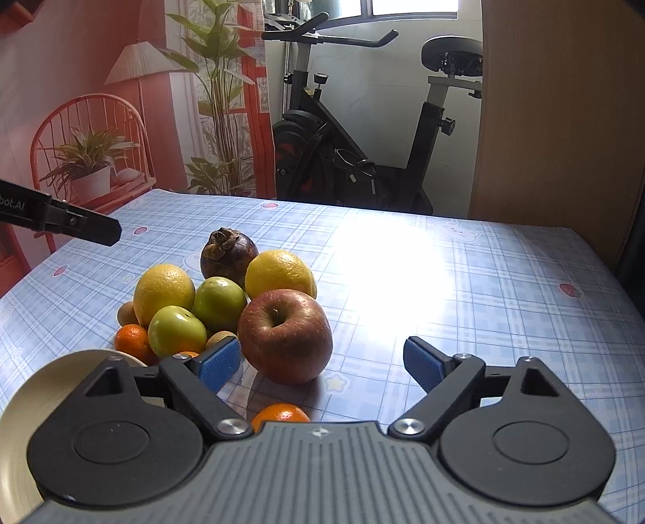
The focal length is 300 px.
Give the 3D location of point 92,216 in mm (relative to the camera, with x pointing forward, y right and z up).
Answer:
(138, -134, 29)

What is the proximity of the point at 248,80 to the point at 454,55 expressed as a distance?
0.742m

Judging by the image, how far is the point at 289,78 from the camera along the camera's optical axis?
1.065m

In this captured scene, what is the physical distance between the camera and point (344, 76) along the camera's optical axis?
120.1 centimetres

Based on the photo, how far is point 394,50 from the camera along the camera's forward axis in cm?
97.6

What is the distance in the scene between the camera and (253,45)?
89.0 cm

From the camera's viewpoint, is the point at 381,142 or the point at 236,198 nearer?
the point at 236,198

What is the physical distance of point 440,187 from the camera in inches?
47.34

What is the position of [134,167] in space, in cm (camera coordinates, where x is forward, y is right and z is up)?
(80.9, -60.4, 32.1)

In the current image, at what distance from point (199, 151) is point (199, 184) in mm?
121

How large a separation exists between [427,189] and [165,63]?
3.785 feet

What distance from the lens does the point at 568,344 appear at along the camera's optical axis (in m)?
0.197

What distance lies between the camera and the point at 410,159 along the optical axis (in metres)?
0.884

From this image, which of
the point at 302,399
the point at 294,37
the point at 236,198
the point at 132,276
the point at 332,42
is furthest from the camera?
the point at 332,42

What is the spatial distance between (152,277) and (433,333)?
0.798 feet

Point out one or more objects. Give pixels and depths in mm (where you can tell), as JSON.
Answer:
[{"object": "cream plate", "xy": [24, 423]}, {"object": "mandarin", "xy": [133, 341], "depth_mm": 202}, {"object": "red apple", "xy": [284, 337], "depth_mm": 172}, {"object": "dark mangosteen", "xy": [229, 258], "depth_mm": 270}, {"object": "green apple", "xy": [220, 302], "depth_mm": 230}]

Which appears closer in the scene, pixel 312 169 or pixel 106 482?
pixel 106 482

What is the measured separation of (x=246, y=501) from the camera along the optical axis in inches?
1.42
